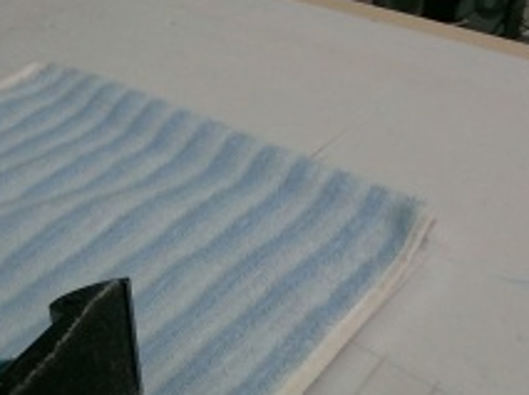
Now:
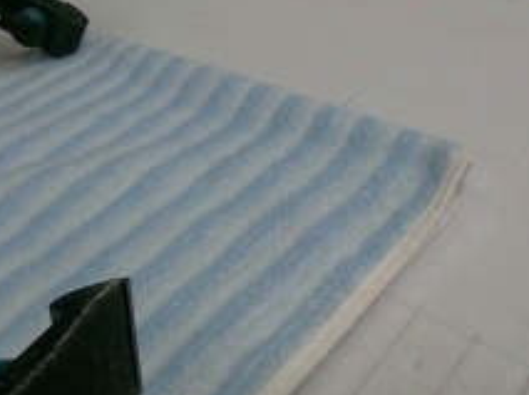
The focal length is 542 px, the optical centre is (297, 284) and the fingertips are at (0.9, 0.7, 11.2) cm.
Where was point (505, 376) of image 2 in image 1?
out of view
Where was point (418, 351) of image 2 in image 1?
out of view
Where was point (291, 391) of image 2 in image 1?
out of view
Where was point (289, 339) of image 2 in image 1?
[259, 386]
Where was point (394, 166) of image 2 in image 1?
[365, 219]
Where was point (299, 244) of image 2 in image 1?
[271, 293]
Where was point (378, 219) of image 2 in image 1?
[348, 270]
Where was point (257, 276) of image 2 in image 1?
[230, 324]
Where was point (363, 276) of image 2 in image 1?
[332, 326]
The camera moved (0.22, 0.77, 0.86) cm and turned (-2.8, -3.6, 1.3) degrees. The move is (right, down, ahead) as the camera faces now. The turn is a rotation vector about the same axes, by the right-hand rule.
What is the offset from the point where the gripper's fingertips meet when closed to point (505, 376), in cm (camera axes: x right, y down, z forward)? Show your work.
Same point in image 1: out of view, so can't triangulate
Depth by eye ~ 15.9 cm
Right of the camera = (x - centre x) * depth / focal length = (505 - 297) * 15.9 / 542 = 6.1 cm
Down from the camera = (y - centre y) * depth / focal length = (376 - 284) * 15.9 / 542 = 2.7 cm
From the fingertips = (right, down, depth) - fingertips = (6.1, 2.7, 15.9) - (0.9, 0.7, 11.2) = (5.2, 2.0, 4.7) cm
Between the fingers? no
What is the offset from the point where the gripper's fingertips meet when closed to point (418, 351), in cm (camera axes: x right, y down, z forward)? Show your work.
Same point in image 1: out of view, so can't triangulate
Depth by eye ~ 16.7 cm
Right of the camera = (x - centre x) * depth / focal length = (418 - 297) * 16.7 / 542 = 3.7 cm
Down from the camera = (y - centre y) * depth / focal length = (351 - 284) * 16.7 / 542 = 2.1 cm
From the fingertips = (right, down, depth) - fingertips = (3.7, 2.1, 16.7) - (0.9, 0.7, 11.2) = (2.8, 1.4, 5.5) cm
Between the fingers? no
